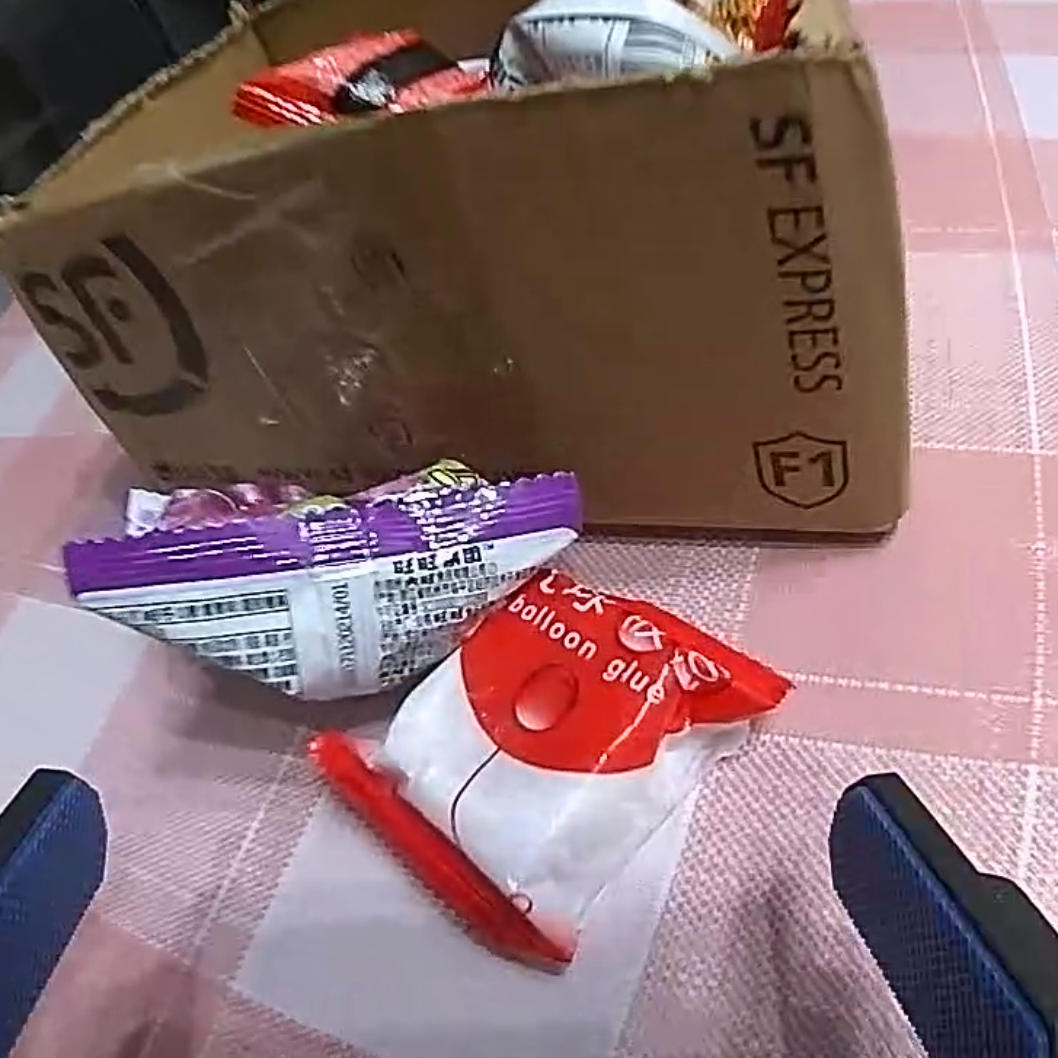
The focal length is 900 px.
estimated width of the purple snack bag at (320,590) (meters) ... 0.042
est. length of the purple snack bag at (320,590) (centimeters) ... 8.6
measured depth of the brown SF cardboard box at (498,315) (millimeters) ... 169
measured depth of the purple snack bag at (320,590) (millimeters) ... 171
